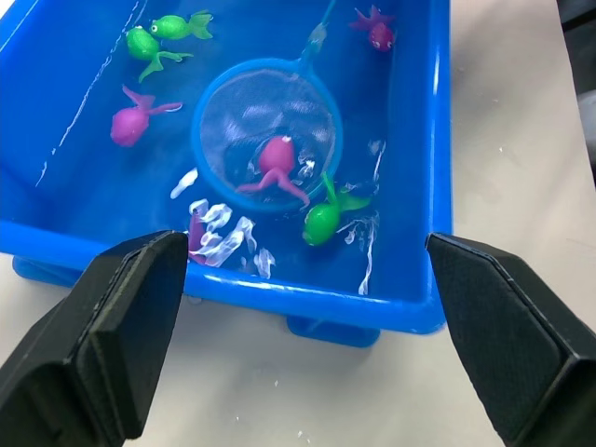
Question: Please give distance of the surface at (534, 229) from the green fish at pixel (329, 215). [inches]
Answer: Roughly 5.6 in.

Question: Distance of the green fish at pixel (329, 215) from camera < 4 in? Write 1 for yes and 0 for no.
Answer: 0

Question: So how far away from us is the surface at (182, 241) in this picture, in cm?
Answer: Depth: 9.4 cm.

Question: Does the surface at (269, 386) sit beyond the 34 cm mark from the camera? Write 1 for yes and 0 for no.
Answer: 0

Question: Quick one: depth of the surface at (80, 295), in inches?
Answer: Depth: 2.4 in.

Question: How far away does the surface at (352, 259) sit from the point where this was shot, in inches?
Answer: About 7.0 in.

